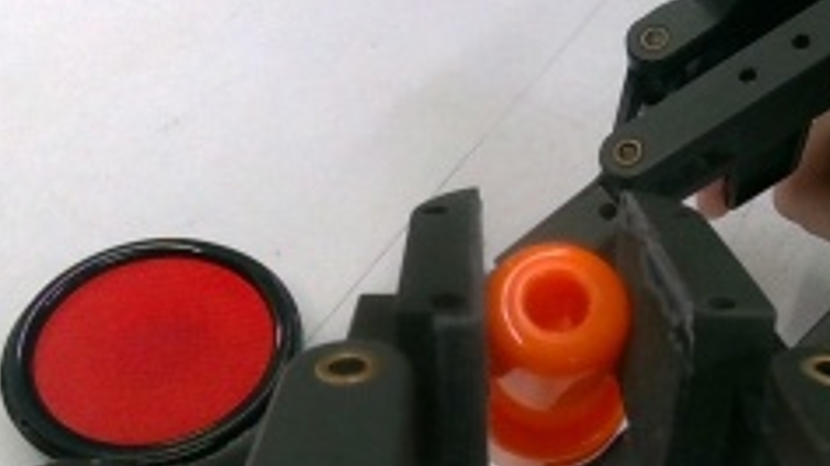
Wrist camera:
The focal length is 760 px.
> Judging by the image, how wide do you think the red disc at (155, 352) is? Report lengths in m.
0.05 m
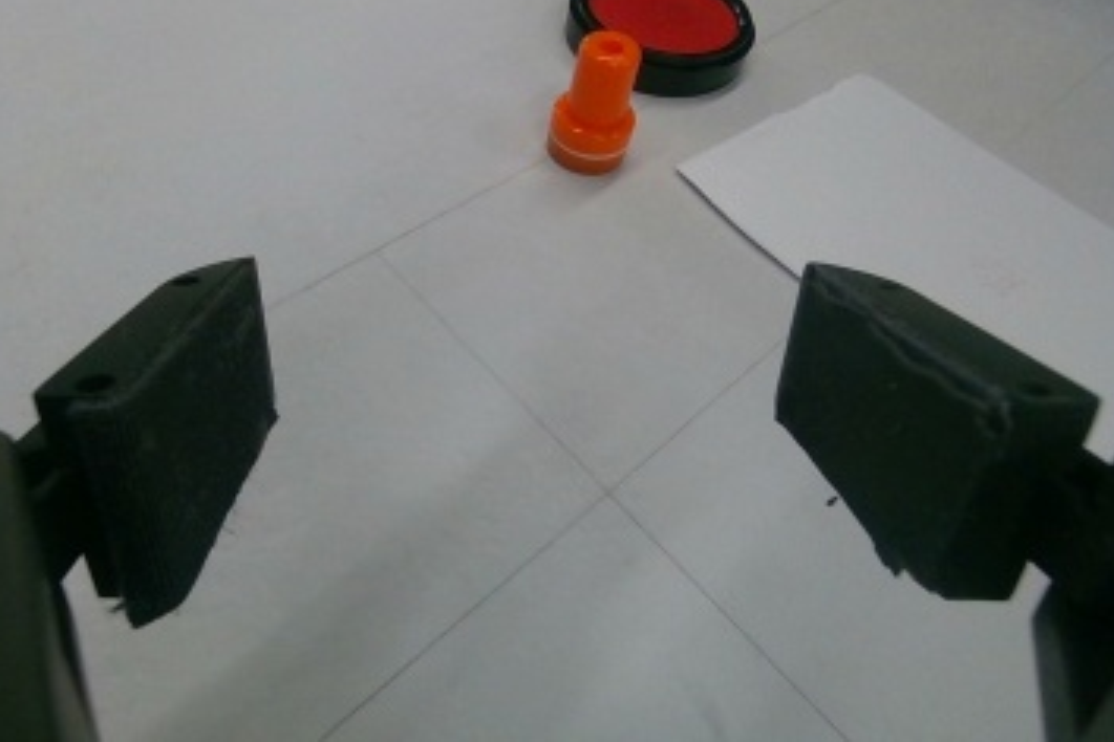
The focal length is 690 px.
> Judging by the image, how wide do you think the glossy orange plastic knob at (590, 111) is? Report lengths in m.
0.02 m
